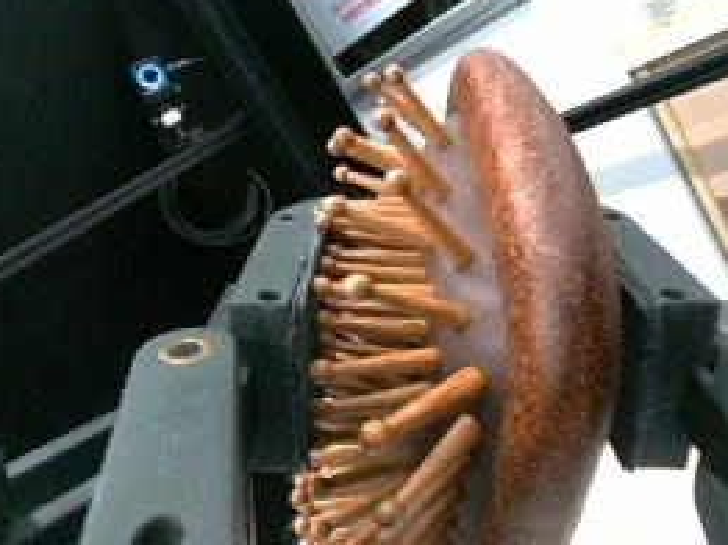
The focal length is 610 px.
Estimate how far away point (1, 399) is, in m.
1.11
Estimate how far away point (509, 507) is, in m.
0.07
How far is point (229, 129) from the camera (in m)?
1.49
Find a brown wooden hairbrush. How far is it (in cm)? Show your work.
Location: (459, 412)
Endpoints: (314, 288), (618, 316)
Span in the image = sqrt((618 - 314)**2 + (316 - 288)**2) = 305 px
Actual span ~ 4.3 cm
Depth = focal length * actual span / span in the image = 610 * 4.3 / 305 = 8.6 cm
